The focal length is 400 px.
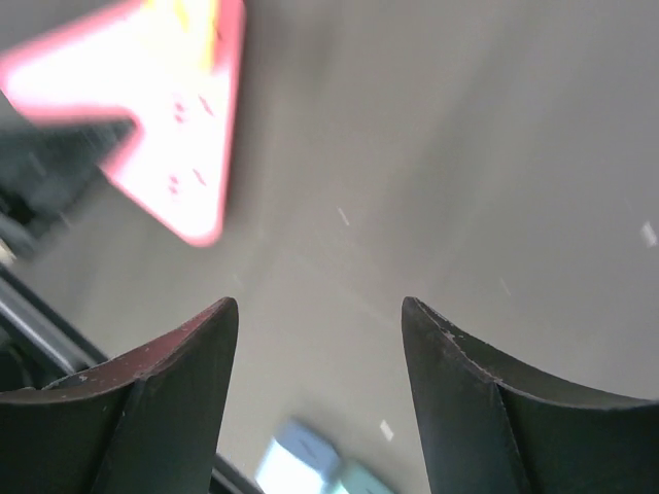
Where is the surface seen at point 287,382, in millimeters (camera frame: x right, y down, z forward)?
(-30, 94, 287)

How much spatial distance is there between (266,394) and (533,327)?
0.187m

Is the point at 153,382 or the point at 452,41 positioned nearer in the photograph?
the point at 153,382

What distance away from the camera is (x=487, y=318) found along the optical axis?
0.227m

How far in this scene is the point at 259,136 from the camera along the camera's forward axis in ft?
0.848

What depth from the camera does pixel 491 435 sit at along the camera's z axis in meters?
0.070

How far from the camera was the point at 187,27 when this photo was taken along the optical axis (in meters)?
0.183

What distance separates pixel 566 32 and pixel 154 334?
1.107 feet

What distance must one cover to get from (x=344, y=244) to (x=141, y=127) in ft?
0.445

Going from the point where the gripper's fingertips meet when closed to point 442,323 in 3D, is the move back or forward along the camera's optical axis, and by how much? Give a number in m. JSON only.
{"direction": "back", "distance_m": 0.035}

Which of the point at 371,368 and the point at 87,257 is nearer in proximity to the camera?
the point at 371,368

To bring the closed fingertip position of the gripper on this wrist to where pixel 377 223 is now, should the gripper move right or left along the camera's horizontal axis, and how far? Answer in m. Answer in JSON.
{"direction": "right", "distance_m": 0.032}

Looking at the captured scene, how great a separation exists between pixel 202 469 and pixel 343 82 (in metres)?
0.204

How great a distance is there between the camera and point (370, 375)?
261mm

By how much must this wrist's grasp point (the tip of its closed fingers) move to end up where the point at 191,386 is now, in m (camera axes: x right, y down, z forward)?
(-0.029, 0.012, -0.053)

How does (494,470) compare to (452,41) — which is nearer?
(494,470)

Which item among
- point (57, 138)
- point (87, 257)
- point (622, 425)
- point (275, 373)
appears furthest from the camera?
point (87, 257)

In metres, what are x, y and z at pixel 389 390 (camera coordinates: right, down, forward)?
(0.039, 0.090, 0.259)

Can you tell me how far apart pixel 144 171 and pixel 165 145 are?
2.0cm

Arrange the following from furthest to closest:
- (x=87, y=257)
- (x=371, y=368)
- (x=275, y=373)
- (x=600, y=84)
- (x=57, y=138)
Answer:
(x=87, y=257)
(x=275, y=373)
(x=371, y=368)
(x=57, y=138)
(x=600, y=84)

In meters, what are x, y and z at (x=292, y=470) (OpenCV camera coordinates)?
(-0.024, 0.146, 0.265)

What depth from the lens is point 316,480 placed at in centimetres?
25.9

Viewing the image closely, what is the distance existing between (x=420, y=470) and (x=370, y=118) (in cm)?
22.4

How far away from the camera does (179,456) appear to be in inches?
3.47

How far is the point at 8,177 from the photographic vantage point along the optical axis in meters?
0.206

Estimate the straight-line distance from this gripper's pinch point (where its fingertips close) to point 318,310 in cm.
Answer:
11.9

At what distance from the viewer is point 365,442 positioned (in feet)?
0.893
